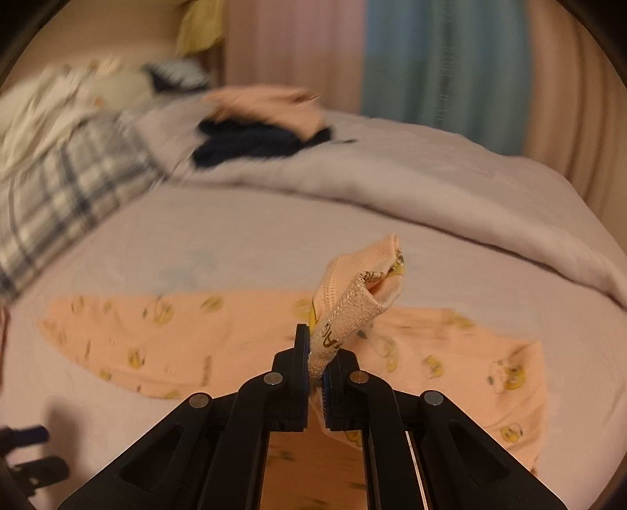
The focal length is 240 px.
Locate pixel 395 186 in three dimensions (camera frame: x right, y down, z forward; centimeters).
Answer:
(12.9, -12.8, 35.0)

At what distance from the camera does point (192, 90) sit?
25.49 inches

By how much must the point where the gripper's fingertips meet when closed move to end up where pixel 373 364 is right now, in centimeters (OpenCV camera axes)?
(4.3, 3.2, 3.3)

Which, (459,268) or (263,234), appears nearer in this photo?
(459,268)

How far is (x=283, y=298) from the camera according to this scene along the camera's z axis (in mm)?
223

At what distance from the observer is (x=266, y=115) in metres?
0.372

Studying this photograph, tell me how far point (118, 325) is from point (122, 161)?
15.12 inches

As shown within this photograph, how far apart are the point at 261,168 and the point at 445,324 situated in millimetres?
401

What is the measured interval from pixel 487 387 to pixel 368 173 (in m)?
0.340

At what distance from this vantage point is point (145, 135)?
0.426 m

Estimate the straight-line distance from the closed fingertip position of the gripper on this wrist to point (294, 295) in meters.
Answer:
0.099

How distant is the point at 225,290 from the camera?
0.803 feet

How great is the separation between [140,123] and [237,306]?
58.0 cm

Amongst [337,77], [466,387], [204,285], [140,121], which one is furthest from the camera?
[337,77]

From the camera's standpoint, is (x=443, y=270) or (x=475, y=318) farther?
(x=443, y=270)

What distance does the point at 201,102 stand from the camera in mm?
511

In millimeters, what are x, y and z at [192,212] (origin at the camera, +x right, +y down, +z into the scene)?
(-207, -97, 376)

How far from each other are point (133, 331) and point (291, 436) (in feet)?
0.604

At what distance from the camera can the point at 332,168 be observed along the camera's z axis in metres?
0.388

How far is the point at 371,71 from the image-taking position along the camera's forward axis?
0.728 m

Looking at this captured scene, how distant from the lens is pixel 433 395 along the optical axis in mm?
62

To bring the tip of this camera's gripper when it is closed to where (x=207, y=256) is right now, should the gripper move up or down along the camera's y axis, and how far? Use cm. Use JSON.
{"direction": "up", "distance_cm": 5.2}

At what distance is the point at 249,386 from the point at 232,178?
0.462 meters

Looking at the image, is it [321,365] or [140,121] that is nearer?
[321,365]

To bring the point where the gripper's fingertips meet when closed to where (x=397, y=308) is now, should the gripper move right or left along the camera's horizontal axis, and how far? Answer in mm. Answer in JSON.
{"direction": "right", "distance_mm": 78}

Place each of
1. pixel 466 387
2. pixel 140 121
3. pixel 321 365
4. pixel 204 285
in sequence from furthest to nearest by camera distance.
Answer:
pixel 140 121, pixel 204 285, pixel 466 387, pixel 321 365

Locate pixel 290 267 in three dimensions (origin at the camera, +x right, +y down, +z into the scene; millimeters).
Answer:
(-25, -1, 273)
